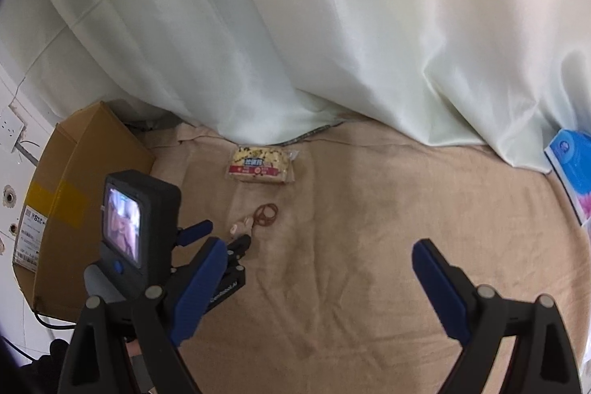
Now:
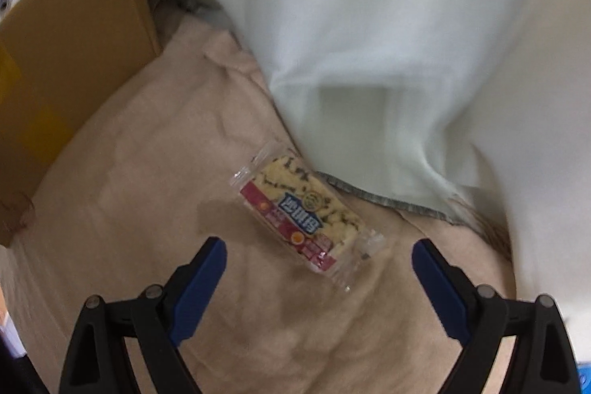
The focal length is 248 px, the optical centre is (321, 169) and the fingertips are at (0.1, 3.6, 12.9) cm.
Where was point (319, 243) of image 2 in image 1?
[266, 166]
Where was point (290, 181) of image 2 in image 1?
[244, 154]
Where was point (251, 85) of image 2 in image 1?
[210, 138]
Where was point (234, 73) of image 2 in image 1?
[199, 138]
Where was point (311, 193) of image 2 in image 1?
[253, 152]
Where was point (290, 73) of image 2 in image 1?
[223, 120]
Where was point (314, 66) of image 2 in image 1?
[230, 110]
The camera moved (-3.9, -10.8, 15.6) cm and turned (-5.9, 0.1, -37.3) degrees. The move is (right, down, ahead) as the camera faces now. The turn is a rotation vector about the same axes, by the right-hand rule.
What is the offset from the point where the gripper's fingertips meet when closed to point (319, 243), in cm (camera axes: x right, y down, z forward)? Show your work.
In image 1: (266, 166)
Lens distortion: small
Corrected for the turn = (266, 166) rotated by (5.9, -0.1, 37.3) degrees = (286, 109)
Disparity in y = 109 - 243 = -134 px
Pixels from centre = 109 - 169 = -60 px
Depth = (focal length · move down - pixels from centre · move ahead) / disparity = (248 · (-10.8) - (-60) · 15.6) / (-134) = (-2678.4 - (-936)) / (-134) = -1742.4 / (-134) = 13.0 cm
Right of the camera = (x - centre x) · depth / focal length = (319 - 321) · 13.0 / 248 = -0.1 cm
Down from the camera = (y - centre y) · depth / focal length = (243 - 169) · 13.0 / 248 = 3.9 cm
From the fingertips = (right, down, depth) - fingertips = (-0.1, 3.9, 13.0) - (0.1, 3.6, 12.9) = (-0.2, 0.3, 0.1) cm
Between the fingers? yes
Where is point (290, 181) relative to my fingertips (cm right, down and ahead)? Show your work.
In image 1: (244, 154)
Lens distortion: small
Corrected for the turn = (244, 154) rotated by (5.9, -0.1, 37.3) degrees = (275, 85)
Disparity in y = 85 - 181 = -96 px
Pixels from centre = 85 - 169 = -84 px
Depth = (focal length · move down - pixels from centre · move ahead) / disparity = (248 · (-10.8) - (-84) · 15.6) / (-96) = (-2678.4 - (-1310.4)) / (-96) = -1368 / (-96) = 14.2 cm
Right of the camera = (x - centre x) · depth / focal length = (290 - 321) · 14.2 / 248 = -1.8 cm
Down from the camera = (y - centre y) · depth / focal length = (181 - 169) · 14.2 / 248 = 0.7 cm
From the fingertips = (right, down, depth) - fingertips = (-1.8, 0.7, 14.2) - (0.1, 3.6, 12.9) = (-1.9, -2.9, 1.3) cm
Between the fingers? no
